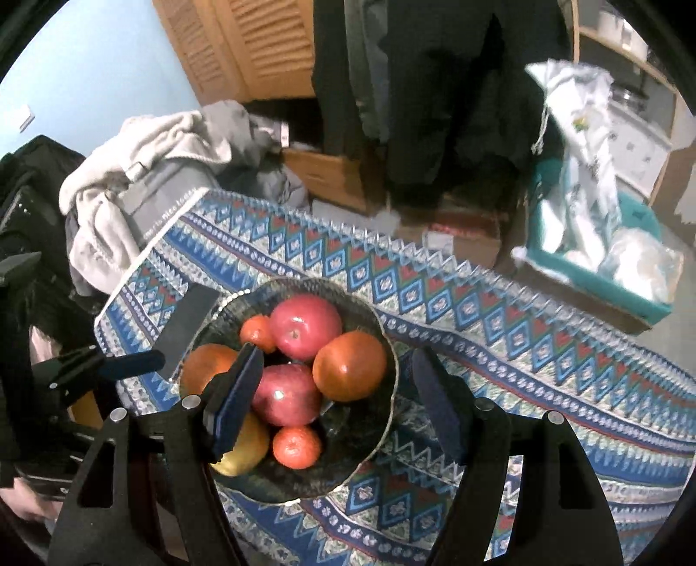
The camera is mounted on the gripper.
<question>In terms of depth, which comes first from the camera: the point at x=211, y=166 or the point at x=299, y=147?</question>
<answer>That's the point at x=211, y=166.</answer>
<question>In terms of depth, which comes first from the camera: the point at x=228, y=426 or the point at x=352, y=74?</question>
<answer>That's the point at x=228, y=426.</answer>
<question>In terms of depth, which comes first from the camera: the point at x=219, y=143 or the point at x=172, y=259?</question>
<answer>That's the point at x=172, y=259.</answer>
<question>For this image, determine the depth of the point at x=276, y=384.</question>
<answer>I'd estimate 222 millimetres.</answer>
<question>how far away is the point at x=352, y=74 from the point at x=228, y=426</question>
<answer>I'd say 539 millimetres.</answer>
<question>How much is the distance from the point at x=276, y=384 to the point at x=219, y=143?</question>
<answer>611 millimetres</answer>
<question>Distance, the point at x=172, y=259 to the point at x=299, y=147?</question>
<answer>Approximately 624 millimetres.</answer>
